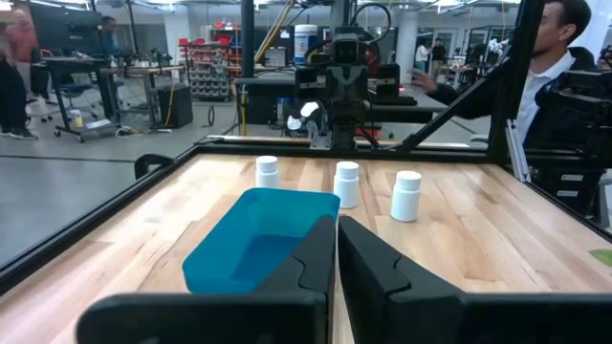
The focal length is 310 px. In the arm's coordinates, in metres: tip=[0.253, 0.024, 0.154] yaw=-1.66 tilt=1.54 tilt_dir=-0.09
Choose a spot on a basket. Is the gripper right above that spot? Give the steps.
Basket: at (254, 248)
Going straight down, the gripper lands: below the image
Gap right in the image: about -0.077 m
Gap up in the image: about 0.234 m
Image right, in the arm's axes = (cos(yaw), sin(yaw)) = (cos(-1.66), sin(-1.66)) = (-0.089, -0.996)
Image up, in the arm's axes = (-sin(yaw), cos(yaw)) = (0.996, -0.089)
Move = gap right * image right + gap up * image up = -0.077 * (-0.089, -0.996) + 0.234 * (0.996, -0.089) = (0.240, 0.056) m
New position = tip + move = (0.253, 0.024) + (0.240, 0.056) = (0.493, 0.080) m
Length of the move = sqrt(0.240^2 + 0.056^2) = 0.246 m
Lined up (within 0.02 m)? 0.246 >= 0.02, so no
